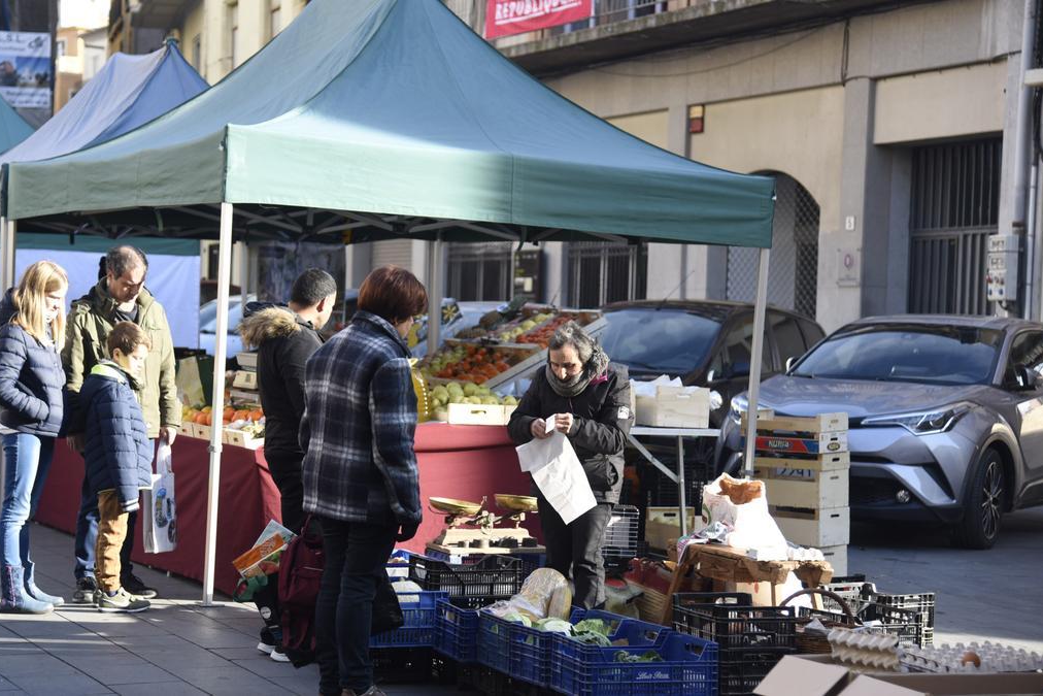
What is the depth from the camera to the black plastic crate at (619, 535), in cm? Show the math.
Edges: (625, 504), (618, 559)
Actual size across the line of sight ≈ 33.3 cm
Size in the image = √((625 − 618)² + (559 − 504)²) = 55 px
Focal length ≈ 1540 px
Distance from the camera = focal length × actual size / size in the image = 1540 × 33.3 / 55 = 932.4 cm
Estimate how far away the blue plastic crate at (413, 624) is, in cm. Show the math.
Edges: (371, 647), (447, 593)
Actual size across the line of sight ≈ 42.6 cm
Size in the image = √((447 − 371)² + (647 − 593)²) = 93 px
Distance from the camera = focal length × actual size / size in the image = 1540 × 42.6 / 93 = 705.4 cm
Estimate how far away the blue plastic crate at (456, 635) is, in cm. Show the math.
Edges: (461, 599), (460, 662)
Actual size across the line of sight ≈ 28.2 cm
Size in the image = √((461 − 460)² + (662 − 599)²) = 63 px
Distance from the camera = focal length × actual size / size in the image = 1540 × 28.2 / 63 = 689.3 cm
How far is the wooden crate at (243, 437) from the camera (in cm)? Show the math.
Edges: (222, 434), (263, 443)
Actual size across the line of sight ≈ 23.6 cm
Size in the image = √((263 − 222)² + (443 − 434)²) = 42 px
Distance from the camera = focal length × actual size / size in the image = 1540 × 23.6 / 42 = 865.3 cm
